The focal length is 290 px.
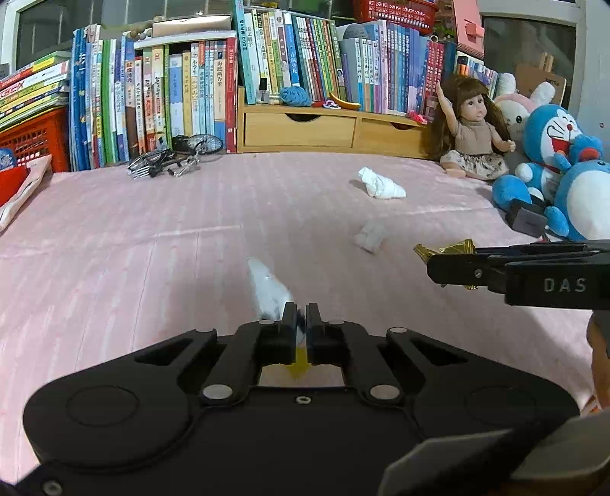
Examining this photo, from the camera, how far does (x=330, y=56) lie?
1.729 ft

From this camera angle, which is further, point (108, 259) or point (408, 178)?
point (408, 178)

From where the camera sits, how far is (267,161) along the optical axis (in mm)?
480

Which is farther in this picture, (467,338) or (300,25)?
(300,25)

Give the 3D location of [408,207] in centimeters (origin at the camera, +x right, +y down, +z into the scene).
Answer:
(14.2, -5.5, 37.2)

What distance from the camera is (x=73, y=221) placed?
271 millimetres

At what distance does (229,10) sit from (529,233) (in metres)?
0.689

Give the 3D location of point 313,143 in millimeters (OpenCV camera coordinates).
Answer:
(18, -216, 566)

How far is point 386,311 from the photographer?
0.212m

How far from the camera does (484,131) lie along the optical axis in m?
0.507

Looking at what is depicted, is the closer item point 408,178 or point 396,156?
point 408,178

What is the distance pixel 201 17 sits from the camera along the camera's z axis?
39.6cm

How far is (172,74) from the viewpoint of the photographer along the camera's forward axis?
0.451m

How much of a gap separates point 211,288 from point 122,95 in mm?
470

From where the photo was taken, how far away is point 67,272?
20.1cm

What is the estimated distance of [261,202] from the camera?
34.5 cm

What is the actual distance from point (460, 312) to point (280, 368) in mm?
157

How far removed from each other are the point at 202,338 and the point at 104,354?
12.3cm

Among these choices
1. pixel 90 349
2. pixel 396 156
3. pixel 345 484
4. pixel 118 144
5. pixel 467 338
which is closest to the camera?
pixel 345 484

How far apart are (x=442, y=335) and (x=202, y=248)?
0.221m

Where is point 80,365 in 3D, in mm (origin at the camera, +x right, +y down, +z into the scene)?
(-150, 80, 135)

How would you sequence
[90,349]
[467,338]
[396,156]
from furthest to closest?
[396,156], [467,338], [90,349]

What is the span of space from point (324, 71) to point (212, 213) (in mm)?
447
